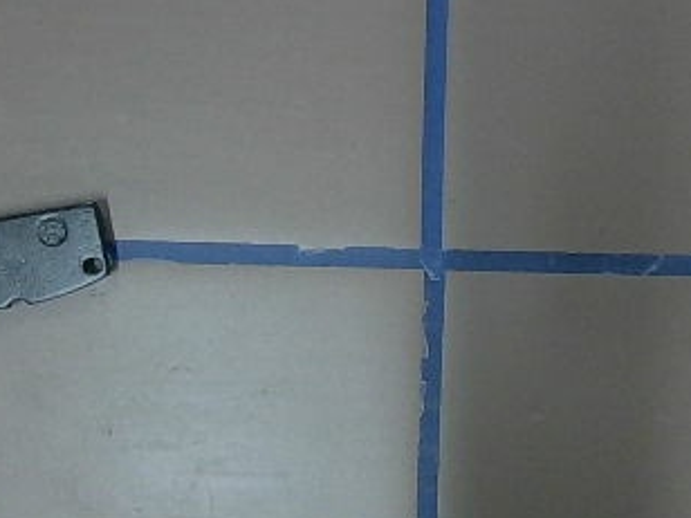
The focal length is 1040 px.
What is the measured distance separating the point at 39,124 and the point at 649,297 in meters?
0.29

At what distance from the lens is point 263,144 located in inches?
19.30

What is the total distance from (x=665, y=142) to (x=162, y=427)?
0.27 m

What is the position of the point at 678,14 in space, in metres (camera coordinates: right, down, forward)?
(0.153, -0.112, 0.477)

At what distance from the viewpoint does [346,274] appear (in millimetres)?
490

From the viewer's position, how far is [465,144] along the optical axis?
48.5 centimetres

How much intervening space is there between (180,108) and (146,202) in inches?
1.83

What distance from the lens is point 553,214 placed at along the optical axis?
483 mm

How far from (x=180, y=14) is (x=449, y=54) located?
12.5 centimetres

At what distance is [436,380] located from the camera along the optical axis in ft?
1.60

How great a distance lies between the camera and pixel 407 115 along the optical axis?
1.594 feet

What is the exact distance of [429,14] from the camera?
48.4 centimetres

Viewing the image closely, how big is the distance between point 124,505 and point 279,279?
13.2cm

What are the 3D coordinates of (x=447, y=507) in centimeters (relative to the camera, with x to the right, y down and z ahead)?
(4.9, 11.9, 49.0)

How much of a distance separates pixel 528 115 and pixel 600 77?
0.04 m

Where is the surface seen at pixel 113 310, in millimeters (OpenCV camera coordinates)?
(-109, 25, 497)

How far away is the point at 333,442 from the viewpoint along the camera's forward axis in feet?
1.61

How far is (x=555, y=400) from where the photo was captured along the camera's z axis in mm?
485
